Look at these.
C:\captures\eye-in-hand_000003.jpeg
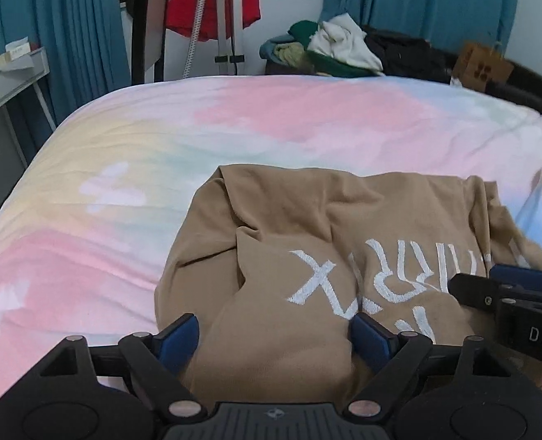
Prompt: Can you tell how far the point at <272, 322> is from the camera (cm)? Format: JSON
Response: {"answer_cm": 13.8}

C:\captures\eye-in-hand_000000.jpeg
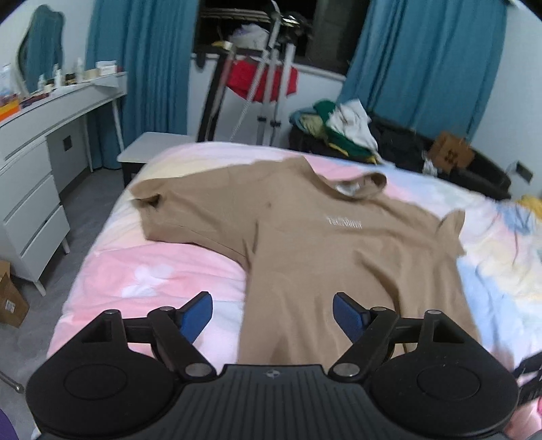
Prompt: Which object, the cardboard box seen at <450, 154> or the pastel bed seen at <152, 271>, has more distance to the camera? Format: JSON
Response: {"answer": "cardboard box"}

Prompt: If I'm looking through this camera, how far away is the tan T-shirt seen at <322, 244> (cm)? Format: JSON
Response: {"answer_cm": 40.8}

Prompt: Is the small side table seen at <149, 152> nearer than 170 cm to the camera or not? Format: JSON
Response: {"answer": true}

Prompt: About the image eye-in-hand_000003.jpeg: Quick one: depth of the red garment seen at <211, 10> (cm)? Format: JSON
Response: {"answer_cm": 101.3}

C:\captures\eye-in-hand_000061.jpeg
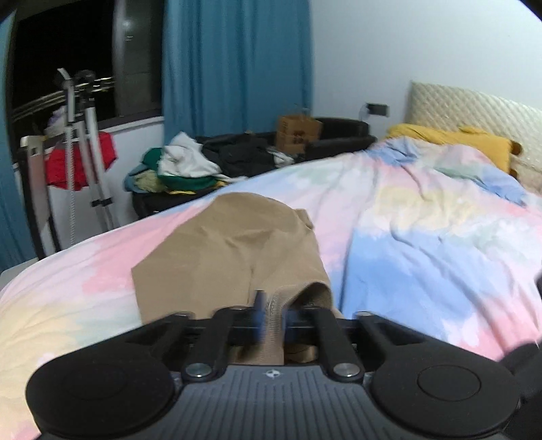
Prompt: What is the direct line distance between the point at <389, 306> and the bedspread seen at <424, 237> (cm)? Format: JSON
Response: {"answer_cm": 23.8}

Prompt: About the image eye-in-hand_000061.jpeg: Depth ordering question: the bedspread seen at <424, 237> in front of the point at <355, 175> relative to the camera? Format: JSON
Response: {"answer": true}

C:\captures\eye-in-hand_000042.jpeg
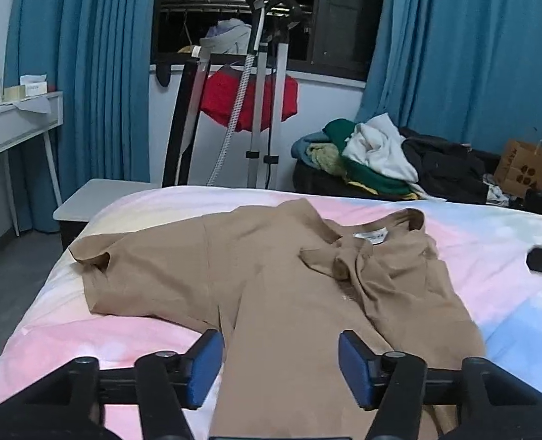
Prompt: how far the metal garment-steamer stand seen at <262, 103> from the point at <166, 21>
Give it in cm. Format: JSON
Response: {"answer_cm": 106.0}

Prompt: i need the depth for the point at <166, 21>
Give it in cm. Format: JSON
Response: {"answer_cm": 192.3}

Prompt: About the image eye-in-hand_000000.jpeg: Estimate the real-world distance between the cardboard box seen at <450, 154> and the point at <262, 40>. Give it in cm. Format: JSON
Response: {"answer_cm": 182.3}

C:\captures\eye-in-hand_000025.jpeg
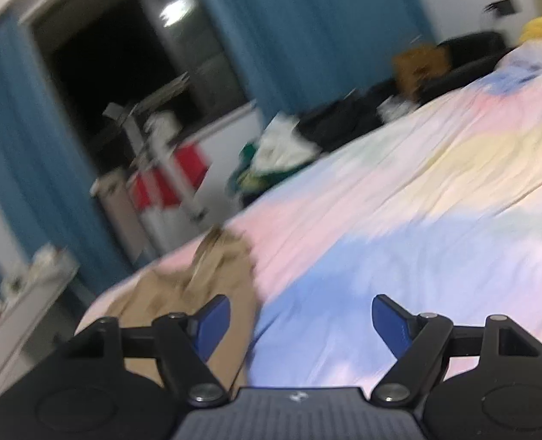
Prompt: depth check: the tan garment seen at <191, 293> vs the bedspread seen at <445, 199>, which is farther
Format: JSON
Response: {"answer": "tan garment"}

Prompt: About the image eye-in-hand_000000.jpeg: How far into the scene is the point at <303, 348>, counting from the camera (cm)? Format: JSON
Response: {"answer_cm": 25.5}

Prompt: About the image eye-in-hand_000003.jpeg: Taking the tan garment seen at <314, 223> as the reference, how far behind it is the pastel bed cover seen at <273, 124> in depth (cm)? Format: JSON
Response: {"answer_cm": 21.3}

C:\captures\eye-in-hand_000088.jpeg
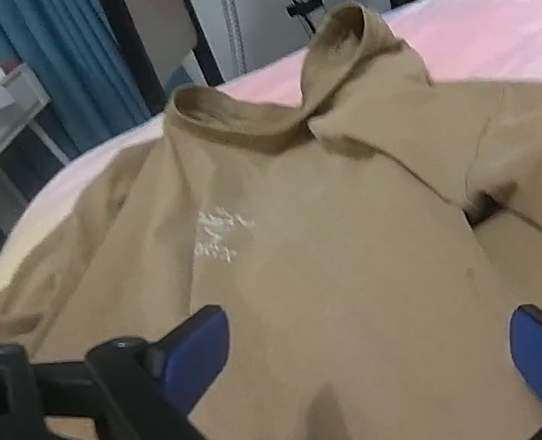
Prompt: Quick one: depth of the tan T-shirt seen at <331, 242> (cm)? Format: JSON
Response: {"answer_cm": 28.6}

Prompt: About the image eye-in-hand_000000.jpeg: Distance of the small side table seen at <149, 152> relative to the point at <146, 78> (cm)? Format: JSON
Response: {"answer_cm": 82.8}

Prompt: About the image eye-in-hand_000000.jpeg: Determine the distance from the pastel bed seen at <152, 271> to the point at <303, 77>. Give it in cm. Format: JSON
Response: {"answer_cm": 172.3}

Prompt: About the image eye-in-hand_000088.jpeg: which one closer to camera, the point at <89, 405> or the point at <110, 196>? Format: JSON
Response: {"answer": "point at <89, 405>"}

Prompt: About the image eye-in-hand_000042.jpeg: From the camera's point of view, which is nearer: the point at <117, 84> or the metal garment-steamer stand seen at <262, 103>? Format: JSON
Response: {"answer": "metal garment-steamer stand seen at <262, 103>"}

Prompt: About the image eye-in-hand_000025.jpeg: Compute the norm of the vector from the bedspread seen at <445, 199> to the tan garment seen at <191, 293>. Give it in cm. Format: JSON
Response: {"answer_cm": 42.1}

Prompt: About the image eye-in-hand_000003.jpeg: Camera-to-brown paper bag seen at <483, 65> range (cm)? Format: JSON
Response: {"answer_cm": 127.4}

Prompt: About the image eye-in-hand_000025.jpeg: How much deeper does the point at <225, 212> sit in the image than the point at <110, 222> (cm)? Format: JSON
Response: {"answer_cm": 78.3}

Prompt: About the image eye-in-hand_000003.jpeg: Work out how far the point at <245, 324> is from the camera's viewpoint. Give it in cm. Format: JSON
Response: {"answer_cm": 13.6}

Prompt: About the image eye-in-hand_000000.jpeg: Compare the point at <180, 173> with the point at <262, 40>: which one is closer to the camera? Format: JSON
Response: {"answer": "point at <180, 173>"}

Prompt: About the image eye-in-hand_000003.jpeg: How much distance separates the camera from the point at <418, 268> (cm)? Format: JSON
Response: {"answer_cm": 17.3}

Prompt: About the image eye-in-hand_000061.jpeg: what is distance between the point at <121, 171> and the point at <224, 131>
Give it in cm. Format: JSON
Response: {"answer_cm": 77.9}

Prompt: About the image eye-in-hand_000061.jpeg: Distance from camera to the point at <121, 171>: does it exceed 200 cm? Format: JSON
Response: {"answer": false}

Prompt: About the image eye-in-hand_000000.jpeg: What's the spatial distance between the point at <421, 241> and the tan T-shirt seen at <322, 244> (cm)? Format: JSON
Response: {"answer_cm": 23.0}

